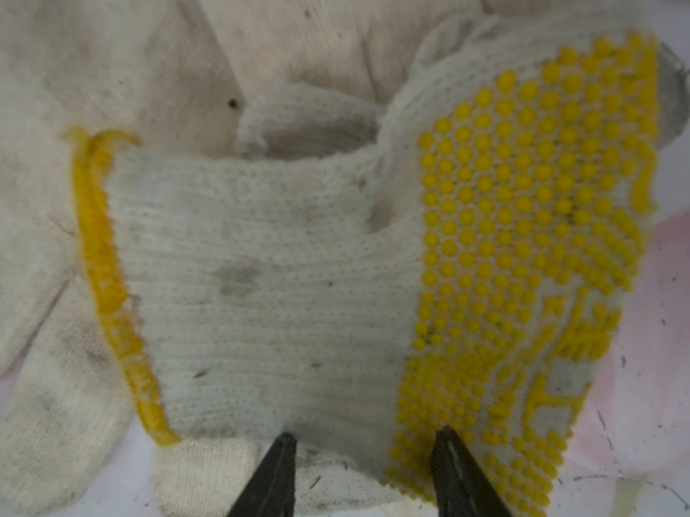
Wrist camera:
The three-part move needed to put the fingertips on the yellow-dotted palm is 2.2 centimetres to the right, 5.2 centimetres up and 0.1 centimetres forward.
